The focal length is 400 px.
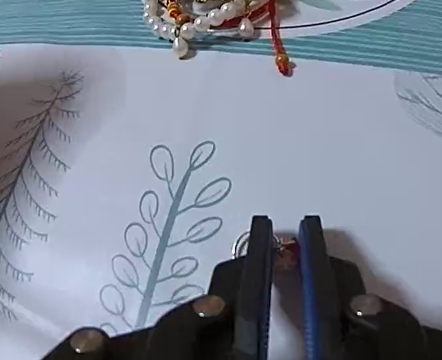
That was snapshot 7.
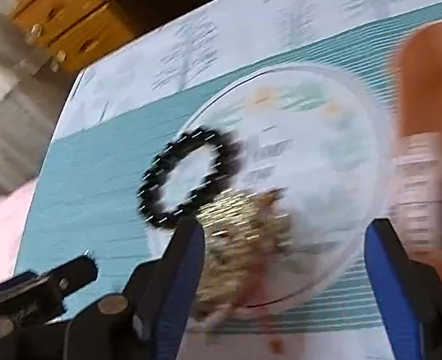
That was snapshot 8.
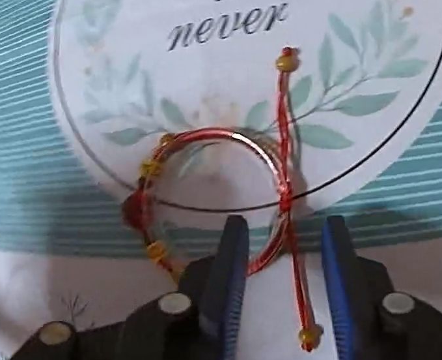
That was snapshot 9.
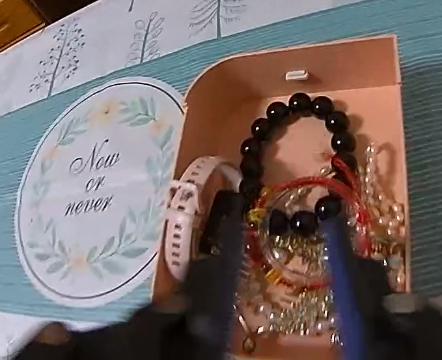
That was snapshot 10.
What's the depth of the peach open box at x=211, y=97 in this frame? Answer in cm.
Roughly 26.0 centimetres
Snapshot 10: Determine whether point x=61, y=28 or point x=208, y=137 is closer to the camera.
Point x=208, y=137
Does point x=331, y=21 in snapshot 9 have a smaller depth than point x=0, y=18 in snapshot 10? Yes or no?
Yes
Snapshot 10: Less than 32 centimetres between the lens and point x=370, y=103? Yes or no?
Yes
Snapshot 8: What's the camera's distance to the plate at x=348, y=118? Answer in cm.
Roughly 26.3 centimetres
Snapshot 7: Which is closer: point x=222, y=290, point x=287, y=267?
Point x=222, y=290
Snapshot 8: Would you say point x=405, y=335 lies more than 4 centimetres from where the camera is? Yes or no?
Yes
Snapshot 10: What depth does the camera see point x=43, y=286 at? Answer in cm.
Roughly 30.3 centimetres
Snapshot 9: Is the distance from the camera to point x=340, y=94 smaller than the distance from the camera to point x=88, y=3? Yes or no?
Yes
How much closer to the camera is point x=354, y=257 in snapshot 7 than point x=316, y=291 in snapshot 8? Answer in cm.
9.5 centimetres
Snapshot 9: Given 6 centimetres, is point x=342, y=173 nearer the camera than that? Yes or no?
No
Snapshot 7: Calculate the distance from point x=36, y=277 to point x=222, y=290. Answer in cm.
Roughly 9.3 centimetres
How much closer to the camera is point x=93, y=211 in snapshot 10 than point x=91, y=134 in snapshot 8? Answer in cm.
15.3 centimetres
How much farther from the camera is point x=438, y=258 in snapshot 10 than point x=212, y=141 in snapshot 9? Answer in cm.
3.6 centimetres
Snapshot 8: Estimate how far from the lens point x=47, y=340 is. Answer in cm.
Roughly 8.0 centimetres
